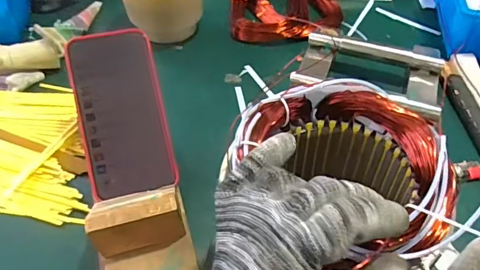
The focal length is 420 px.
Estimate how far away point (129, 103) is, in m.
0.41
